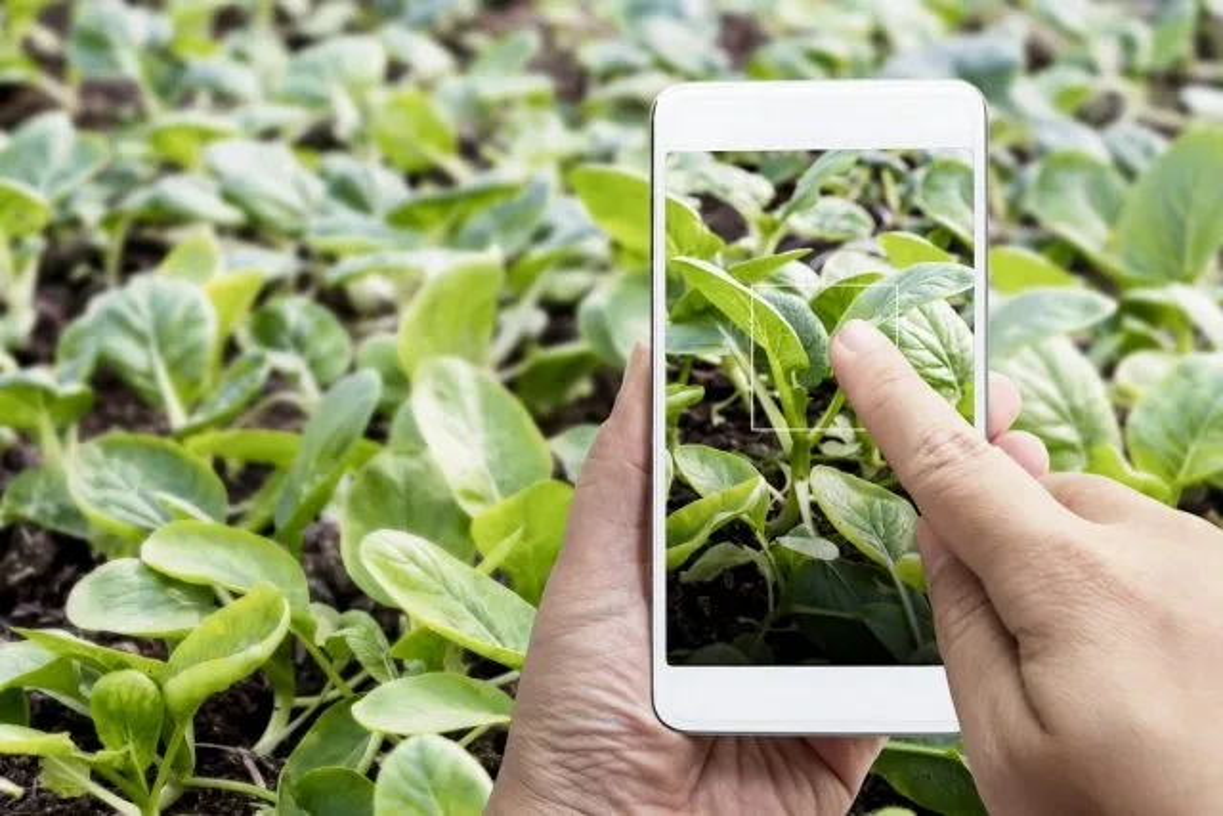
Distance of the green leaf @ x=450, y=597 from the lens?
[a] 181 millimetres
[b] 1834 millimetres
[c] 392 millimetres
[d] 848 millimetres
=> [d]
